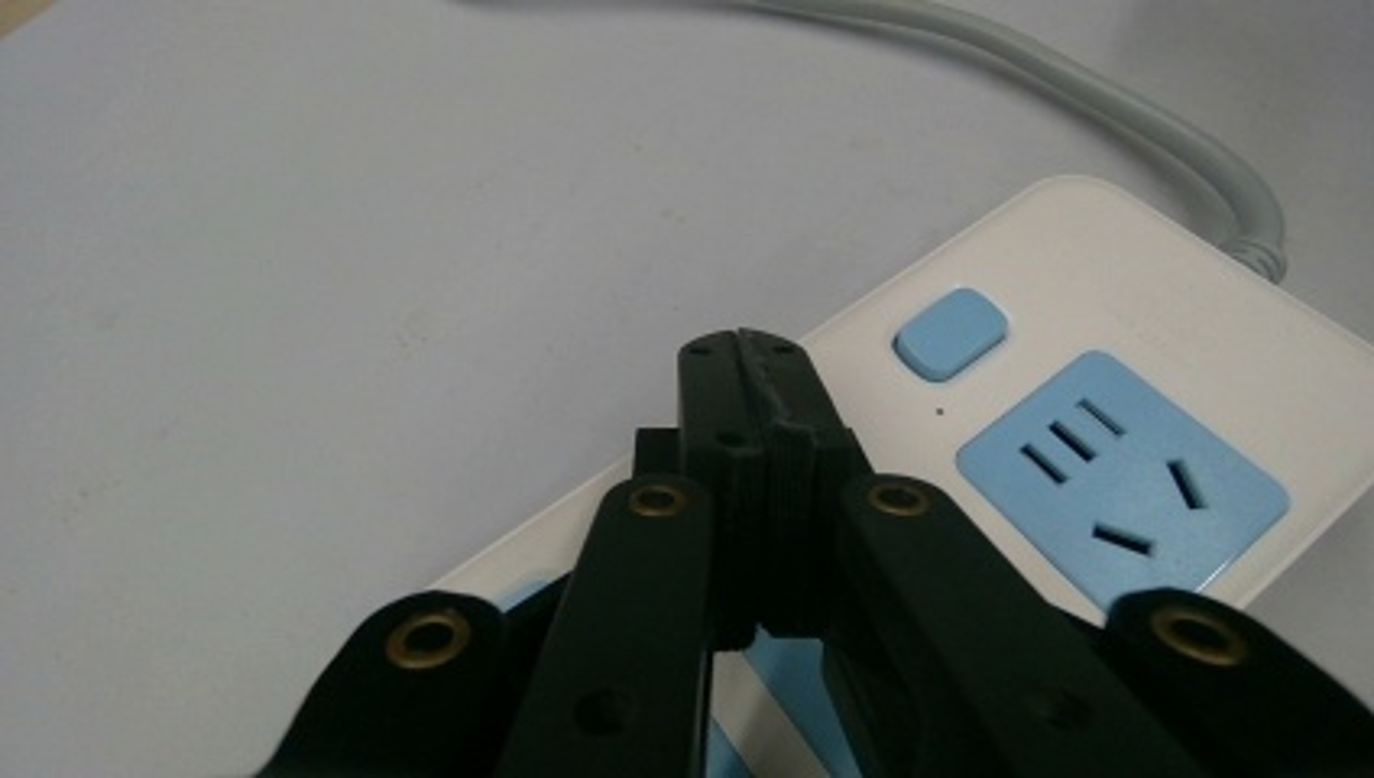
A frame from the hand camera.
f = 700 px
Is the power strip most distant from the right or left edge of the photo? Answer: left
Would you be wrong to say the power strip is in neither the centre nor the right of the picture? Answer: yes
